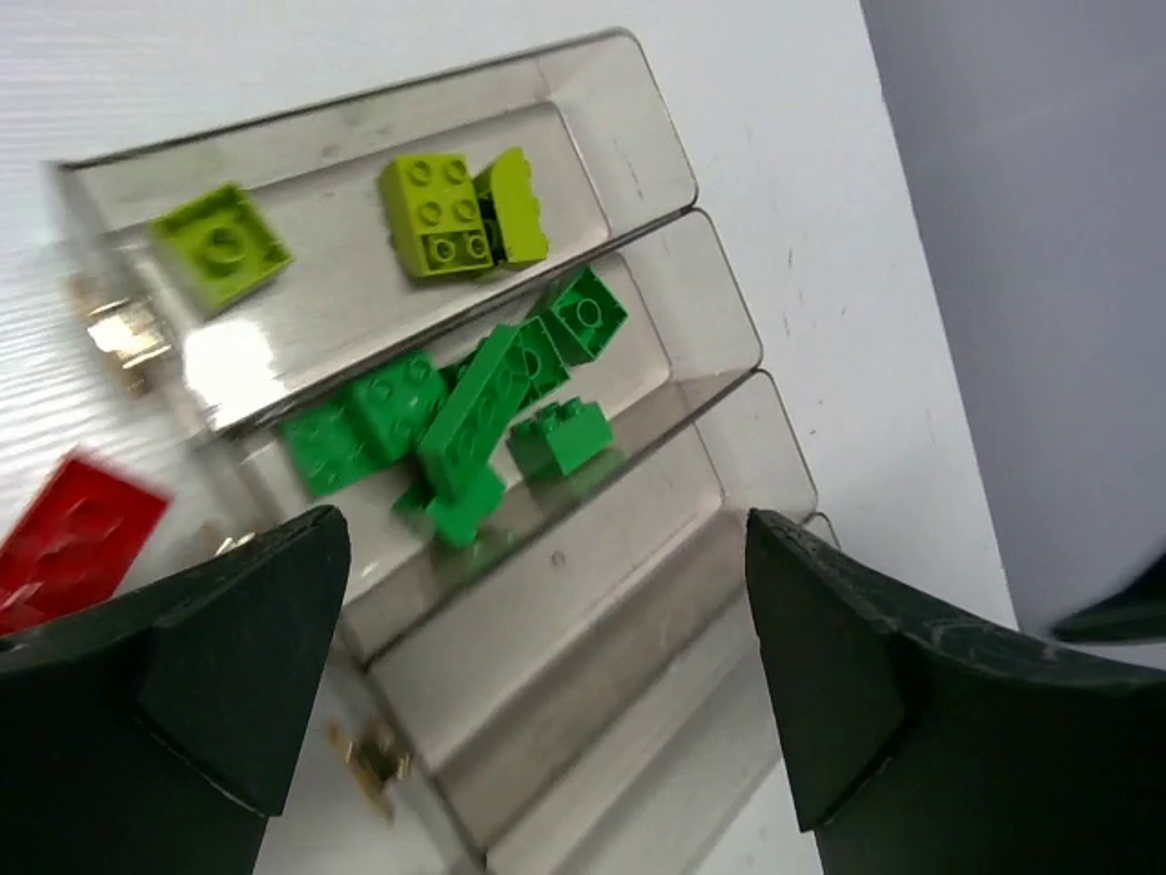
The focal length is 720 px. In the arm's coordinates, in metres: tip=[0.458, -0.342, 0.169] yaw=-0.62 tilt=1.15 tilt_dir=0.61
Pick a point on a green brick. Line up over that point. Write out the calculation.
Green brick: at (560, 438)
Where the gripper would land: (317, 536)
Error right in the image ≈ 0.086 m
Error up in the image ≈ 0.041 m
Image right, in the arm's axes = (cos(yaw), sin(yaw)) = (cos(-0.62), sin(-0.62)) = (0.814, -0.581)
Image up, in the arm's axes = (-sin(yaw), cos(yaw)) = (0.581, 0.814)
Move = error right × image right + error up × image up = 0.086 × (0.814, -0.581) + 0.041 × (0.581, 0.814) = (0.094, -0.017) m
Target = tip + move = (0.458, -0.342) + (0.094, -0.017) = (0.552, -0.359) m
Length of the move = √(0.094² + (-0.017)²) = 0.096 m
Lined up to begin with (within 0.02 m)? 0.096 ≥ 0.02, so no
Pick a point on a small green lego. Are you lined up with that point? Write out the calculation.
Small green lego: at (221, 237)
Where the gripper would land: (317, 536)
Error right in the image ≈ -0.045 m
Error up in the image ≈ 0.099 m
Image right, in the arm's axes = (cos(yaw), sin(yaw)) = (cos(-0.62), sin(-0.62)) = (0.814, -0.581)
Image up, in the arm's axes = (-sin(yaw), cos(yaw)) = (0.581, 0.814)
Move = error right × image right + error up × image up = -0.045 × (0.814, -0.581) + 0.099 × (0.581, 0.814) = (0.021, 0.107) m
Target = tip + move = (0.458, -0.342) + (0.021, 0.107) = (0.479, -0.235) m
Length of the move = √(0.021² + 0.107²) = 0.109 m
Lined up (within 0.02 m)? 0.109 ≥ 0.02, so no
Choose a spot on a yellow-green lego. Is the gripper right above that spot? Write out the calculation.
Yellow-green lego: at (503, 186)
Where the gripper would land: (317, 536)
Error right in the image ≈ 0.054 m
Error up in the image ≈ 0.141 m
Image right, in the arm's axes = (cos(yaw), sin(yaw)) = (cos(-0.62), sin(-0.62)) = (0.814, -0.581)
Image up, in the arm's axes = (-sin(yaw), cos(yaw)) = (0.581, 0.814)
Move = error right × image right + error up × image up = 0.054 × (0.814, -0.581) + 0.141 × (0.581, 0.814) = (0.126, 0.083) m
Target = tip + move = (0.458, -0.342) + (0.126, 0.083) = (0.584, -0.259) m
Length of the move = √(0.126² + 0.083²) = 0.151 m
Lined up (within 0.02 m)? 0.151 ≥ 0.02, so no
